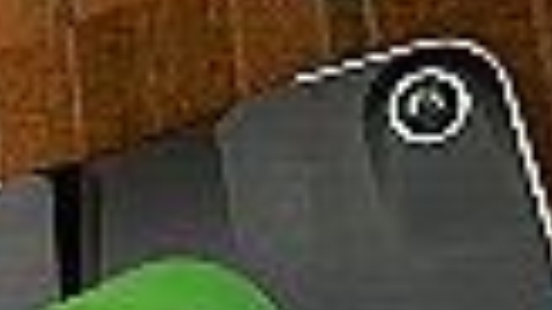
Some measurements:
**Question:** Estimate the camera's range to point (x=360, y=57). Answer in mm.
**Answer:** Close to 757 mm.

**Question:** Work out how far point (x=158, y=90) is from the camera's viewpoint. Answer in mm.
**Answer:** It's about 858 mm away.

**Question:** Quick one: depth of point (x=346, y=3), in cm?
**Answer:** I'd say 77.1 cm.

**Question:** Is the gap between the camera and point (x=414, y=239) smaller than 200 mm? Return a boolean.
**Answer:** False

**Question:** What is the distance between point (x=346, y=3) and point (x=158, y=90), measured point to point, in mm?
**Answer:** roughly 282 mm

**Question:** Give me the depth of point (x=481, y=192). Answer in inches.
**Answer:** Maybe 16.8 in.

